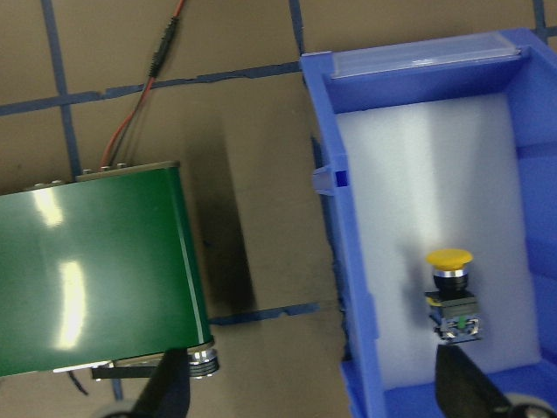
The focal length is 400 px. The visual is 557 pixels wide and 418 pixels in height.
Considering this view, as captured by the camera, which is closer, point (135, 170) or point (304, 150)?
point (135, 170)

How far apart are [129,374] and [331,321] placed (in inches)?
7.71

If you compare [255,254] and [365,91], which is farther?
[255,254]

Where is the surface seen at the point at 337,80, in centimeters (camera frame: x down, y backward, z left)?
(-10.5, -33.1, -4.8)

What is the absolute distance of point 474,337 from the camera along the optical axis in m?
0.355

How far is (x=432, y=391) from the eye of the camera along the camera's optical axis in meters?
0.384

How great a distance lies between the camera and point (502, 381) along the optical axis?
1.252 feet

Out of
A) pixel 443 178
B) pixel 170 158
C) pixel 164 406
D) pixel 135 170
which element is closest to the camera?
pixel 164 406

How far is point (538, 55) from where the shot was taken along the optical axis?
325 millimetres

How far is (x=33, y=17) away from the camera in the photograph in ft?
1.282

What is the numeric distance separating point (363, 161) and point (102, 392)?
1.153 ft

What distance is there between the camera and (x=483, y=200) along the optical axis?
14.82 inches

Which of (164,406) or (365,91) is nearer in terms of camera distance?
(164,406)

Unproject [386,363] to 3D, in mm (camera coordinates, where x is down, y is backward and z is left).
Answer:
(148, -388, -104)

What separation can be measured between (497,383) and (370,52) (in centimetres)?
32.9

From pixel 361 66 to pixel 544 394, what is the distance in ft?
1.103

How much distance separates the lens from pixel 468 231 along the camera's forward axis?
1.241ft

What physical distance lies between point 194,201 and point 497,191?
0.290 metres

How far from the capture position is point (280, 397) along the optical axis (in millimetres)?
418

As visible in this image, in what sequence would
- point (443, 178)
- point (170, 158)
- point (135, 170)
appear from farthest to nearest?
point (170, 158) → point (443, 178) → point (135, 170)

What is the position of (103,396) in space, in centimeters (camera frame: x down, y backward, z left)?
(19.3, -41.8, 18.0)

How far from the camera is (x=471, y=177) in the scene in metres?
0.375

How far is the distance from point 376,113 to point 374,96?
0.020 m
